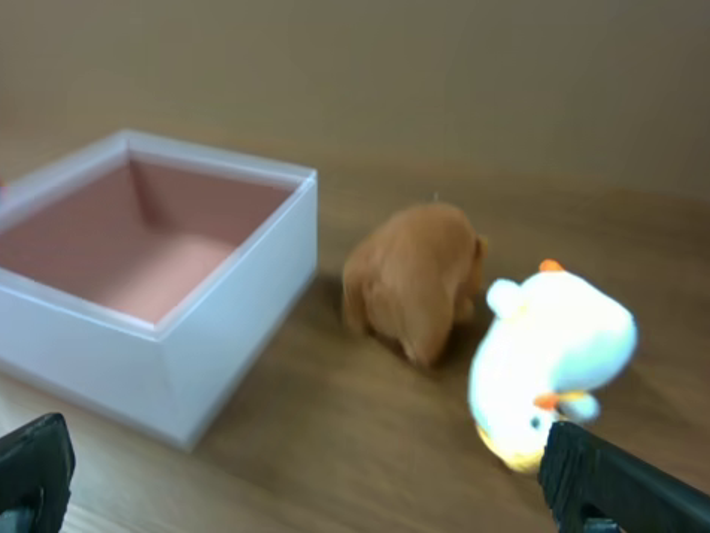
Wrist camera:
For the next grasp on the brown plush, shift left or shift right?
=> right
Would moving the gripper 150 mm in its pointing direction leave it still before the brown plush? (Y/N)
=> Y
